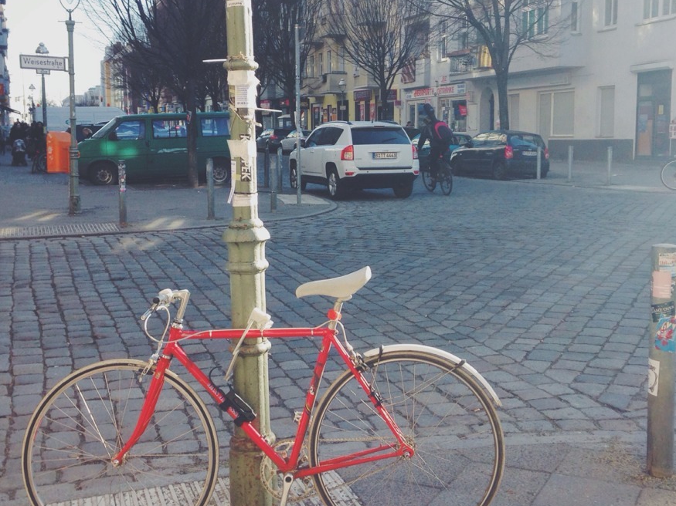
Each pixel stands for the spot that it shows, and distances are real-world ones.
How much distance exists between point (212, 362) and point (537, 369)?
92.8 inches

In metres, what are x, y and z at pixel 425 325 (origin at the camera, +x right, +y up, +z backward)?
(0.67, -0.55, -6.95)

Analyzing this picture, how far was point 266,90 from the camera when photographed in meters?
57.2

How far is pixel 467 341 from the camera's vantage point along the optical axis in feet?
21.2

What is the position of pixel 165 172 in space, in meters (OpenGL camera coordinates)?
(-4.31, 2.02, -22.48)

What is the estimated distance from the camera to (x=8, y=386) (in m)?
5.48

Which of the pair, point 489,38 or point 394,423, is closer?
point 394,423

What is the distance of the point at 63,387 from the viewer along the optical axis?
3.22 m

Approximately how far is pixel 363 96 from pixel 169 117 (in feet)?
116

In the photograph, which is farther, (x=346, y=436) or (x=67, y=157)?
(x=67, y=157)

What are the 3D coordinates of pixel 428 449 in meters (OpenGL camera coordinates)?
(0.36, -0.79, -3.65)

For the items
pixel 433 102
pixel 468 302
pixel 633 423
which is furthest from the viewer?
pixel 433 102

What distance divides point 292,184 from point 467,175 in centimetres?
643

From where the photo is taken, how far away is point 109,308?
25.4 ft

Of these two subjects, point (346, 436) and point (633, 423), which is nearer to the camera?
point (346, 436)

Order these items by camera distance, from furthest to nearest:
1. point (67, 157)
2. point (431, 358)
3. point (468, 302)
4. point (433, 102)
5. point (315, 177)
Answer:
point (433, 102) > point (315, 177) > point (67, 157) > point (468, 302) > point (431, 358)

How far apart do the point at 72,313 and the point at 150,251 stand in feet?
11.6

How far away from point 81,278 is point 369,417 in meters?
6.37

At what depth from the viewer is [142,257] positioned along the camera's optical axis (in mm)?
10535

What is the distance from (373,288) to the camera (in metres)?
8.46

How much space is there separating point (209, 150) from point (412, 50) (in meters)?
21.2

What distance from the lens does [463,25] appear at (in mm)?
31415

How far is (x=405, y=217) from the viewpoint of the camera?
47.7ft
